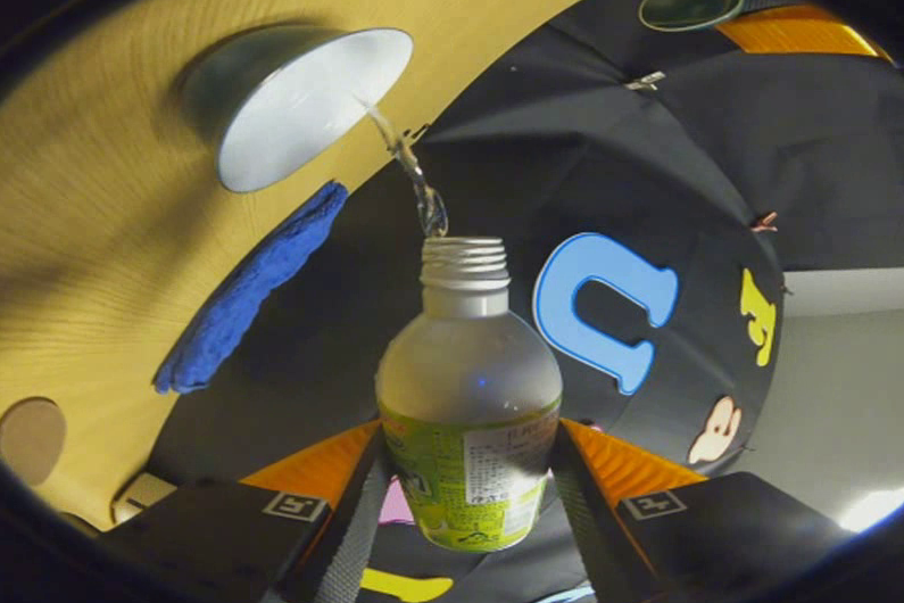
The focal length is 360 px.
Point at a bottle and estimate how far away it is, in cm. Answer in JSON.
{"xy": [471, 385], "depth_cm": 9.3}
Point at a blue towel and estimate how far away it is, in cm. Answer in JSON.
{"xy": [273, 262], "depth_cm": 36.8}
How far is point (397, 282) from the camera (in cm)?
49.8
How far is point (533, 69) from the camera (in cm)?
47.0
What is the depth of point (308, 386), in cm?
48.5
